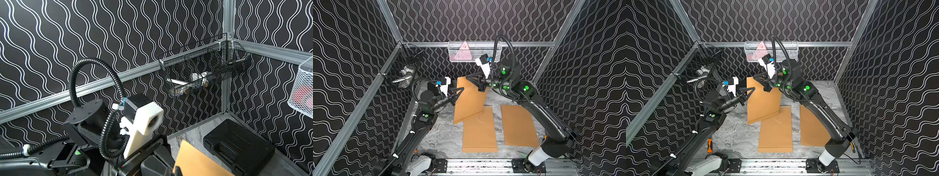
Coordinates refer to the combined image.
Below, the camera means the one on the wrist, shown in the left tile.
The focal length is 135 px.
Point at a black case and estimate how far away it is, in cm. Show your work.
Location: (237, 147)
Edge pixels: (224, 163), (251, 131)
Apparent span = sqrt((251 - 224)**2 + (163 - 131)**2) = 42 px
Real span ~ 18.7 cm
Distance = focal length * real span / apparent span = 135 * 18.7 / 42 = 60.1 cm
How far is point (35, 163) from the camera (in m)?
0.24
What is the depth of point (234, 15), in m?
0.62
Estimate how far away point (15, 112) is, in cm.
45.0
